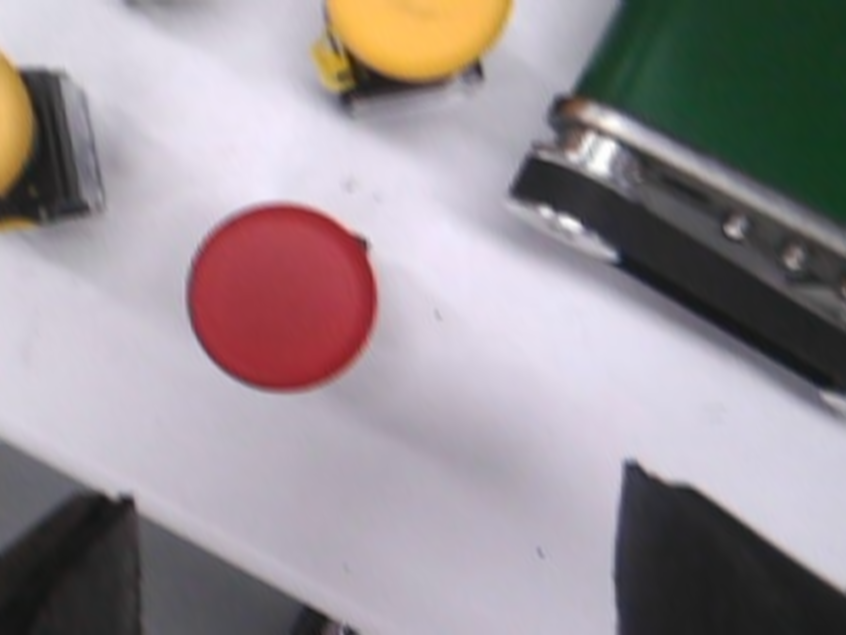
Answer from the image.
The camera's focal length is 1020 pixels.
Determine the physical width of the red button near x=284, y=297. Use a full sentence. The estimated width of the red button near x=284, y=297 is 38 millimeters.
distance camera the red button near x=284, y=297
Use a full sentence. The camera sees the red button near x=284, y=297 at a depth of 206 millimeters.
